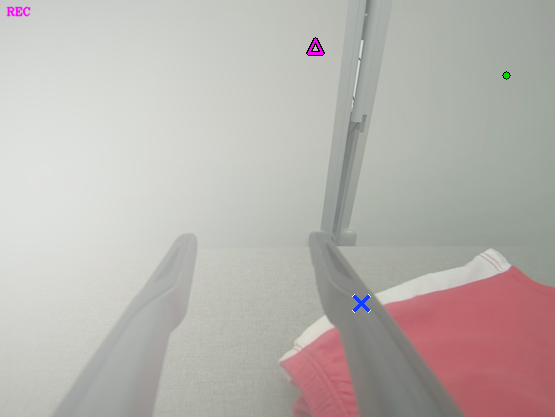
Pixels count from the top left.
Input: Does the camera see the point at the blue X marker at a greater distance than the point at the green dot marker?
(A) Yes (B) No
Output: B
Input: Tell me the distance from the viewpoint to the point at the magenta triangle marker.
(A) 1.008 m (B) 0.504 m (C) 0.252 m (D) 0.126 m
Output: B
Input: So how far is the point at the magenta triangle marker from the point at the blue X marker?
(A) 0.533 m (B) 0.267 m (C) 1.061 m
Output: A
